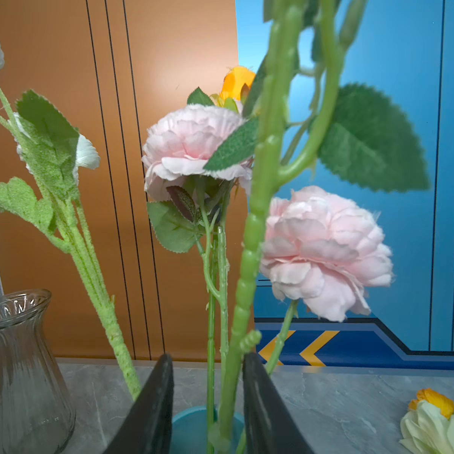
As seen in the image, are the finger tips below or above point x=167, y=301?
below
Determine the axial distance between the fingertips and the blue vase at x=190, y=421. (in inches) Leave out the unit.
1.2
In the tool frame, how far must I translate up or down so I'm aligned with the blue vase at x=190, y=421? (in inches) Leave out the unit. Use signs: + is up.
-3.7
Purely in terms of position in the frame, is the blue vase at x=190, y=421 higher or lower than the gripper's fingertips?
lower
